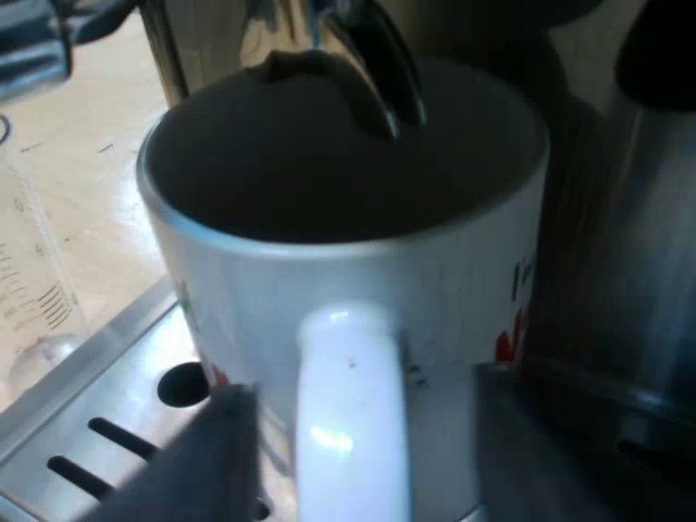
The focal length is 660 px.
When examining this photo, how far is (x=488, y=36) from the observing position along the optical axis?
0.140 metres

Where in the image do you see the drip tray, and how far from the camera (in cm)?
(109, 370), 21.9 cm

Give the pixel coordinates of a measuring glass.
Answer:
(33,283)

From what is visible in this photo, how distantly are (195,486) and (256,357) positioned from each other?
0.045m

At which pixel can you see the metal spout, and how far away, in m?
[370, 65], 0.116 m

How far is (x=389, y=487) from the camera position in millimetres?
89

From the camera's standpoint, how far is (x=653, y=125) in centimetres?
13.7

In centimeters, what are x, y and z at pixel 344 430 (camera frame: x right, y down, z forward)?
(-0.2, 2.2, 9.3)

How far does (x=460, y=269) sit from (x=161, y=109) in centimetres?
42.6

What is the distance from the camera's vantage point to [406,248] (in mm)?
113

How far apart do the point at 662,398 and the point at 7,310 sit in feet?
0.746

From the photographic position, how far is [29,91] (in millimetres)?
86

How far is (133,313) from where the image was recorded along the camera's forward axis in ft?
0.791

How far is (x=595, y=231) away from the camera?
0.161 meters

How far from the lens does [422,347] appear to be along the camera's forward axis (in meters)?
0.128

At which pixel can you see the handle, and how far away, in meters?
[348, 413], 0.095 meters

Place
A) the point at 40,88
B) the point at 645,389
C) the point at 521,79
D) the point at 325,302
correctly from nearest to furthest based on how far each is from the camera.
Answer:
the point at 40,88 → the point at 325,302 → the point at 521,79 → the point at 645,389

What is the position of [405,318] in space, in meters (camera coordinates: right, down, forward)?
(0.009, 0.008, 0.122)

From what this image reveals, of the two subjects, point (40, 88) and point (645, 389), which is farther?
point (645, 389)

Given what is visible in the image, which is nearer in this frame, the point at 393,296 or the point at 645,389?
the point at 393,296

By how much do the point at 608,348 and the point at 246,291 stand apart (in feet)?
0.375
